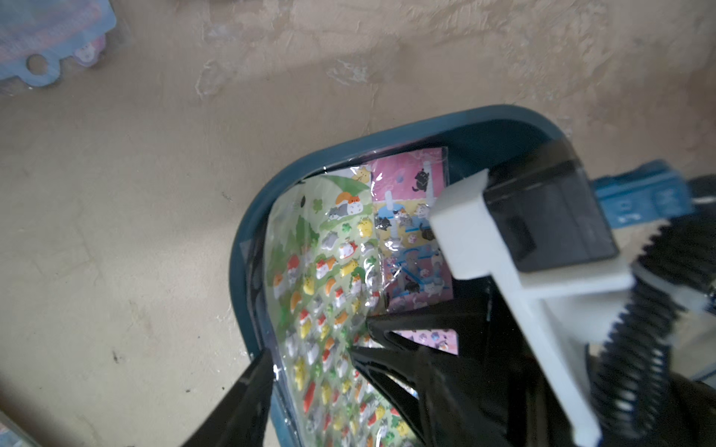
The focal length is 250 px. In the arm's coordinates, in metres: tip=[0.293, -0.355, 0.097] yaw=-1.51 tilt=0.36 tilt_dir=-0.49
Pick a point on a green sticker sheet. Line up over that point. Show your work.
Green sticker sheet: pixel (322, 253)
Where the gripper would land: (330, 300)
Gap right in the image ≈ -0.004 m
Gap up in the image ≈ 0.025 m
Image right, in the arm's axes = (cos(yaw), sin(yaw)) = (cos(-1.51), sin(-1.51)) = (0.061, -0.998)
Image up, in the arm's axes = (-sin(yaw), cos(yaw)) = (0.998, 0.061)
Move = gap right · image right + gap up · image up = -0.004 · (0.061, -0.998) + 0.025 · (0.998, 0.061) = (0.025, 0.006) m
New position = tip + move = (0.293, -0.355) + (0.025, 0.006) = (0.318, -0.349) m
Length of the move = √(0.025² + 0.006²) = 0.026 m
Lined up before moving (within 0.02 m)? 0.026 ≥ 0.02, so no
